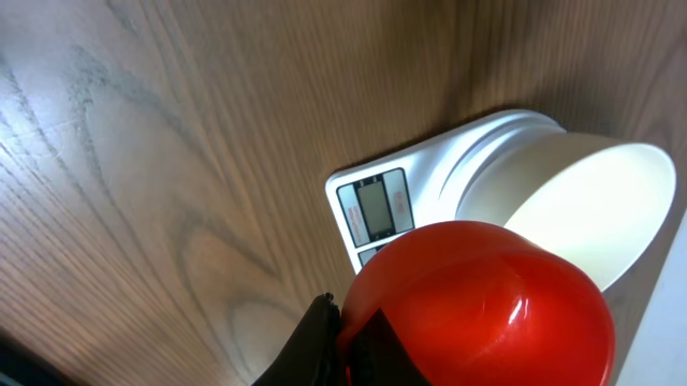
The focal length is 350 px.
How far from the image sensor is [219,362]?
348mm

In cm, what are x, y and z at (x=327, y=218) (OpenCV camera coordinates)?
(-1.6, 2.1, 29.7)

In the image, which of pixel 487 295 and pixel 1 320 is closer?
pixel 487 295

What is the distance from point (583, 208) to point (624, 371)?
0.68 m

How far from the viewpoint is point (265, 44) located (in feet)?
0.70

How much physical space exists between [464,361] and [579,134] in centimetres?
20.8

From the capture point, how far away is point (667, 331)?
0.60 meters

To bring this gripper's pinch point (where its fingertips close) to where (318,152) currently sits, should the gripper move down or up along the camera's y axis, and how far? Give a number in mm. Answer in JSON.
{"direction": "up", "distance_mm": 64}

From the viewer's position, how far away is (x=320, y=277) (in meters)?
0.33

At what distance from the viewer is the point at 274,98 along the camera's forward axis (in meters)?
0.23

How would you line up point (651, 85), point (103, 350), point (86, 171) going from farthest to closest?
point (651, 85)
point (103, 350)
point (86, 171)

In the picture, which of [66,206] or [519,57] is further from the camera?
[519,57]

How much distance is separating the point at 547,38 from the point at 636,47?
0.335ft

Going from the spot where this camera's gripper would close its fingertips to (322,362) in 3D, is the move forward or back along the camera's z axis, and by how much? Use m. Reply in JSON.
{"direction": "back", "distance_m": 0.032}

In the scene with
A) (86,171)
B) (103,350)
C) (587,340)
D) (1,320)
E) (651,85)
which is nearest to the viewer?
(587,340)

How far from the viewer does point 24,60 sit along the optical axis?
0.18 meters

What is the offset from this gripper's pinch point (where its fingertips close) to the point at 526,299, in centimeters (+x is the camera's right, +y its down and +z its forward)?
(5.5, -0.2, 0.8)

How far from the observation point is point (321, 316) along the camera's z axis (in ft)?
0.26

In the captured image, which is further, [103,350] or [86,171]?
[103,350]

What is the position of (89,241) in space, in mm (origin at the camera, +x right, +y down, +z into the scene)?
(-182, 34, 244)

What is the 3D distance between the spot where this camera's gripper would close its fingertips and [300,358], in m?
0.04

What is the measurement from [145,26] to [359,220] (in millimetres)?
194

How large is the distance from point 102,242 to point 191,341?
13.0cm

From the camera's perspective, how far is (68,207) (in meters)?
0.23

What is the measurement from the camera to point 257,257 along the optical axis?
0.29 meters

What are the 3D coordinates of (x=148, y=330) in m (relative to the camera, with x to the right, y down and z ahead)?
(-0.172, 0.119, 0.300)

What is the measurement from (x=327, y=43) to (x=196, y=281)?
214 millimetres
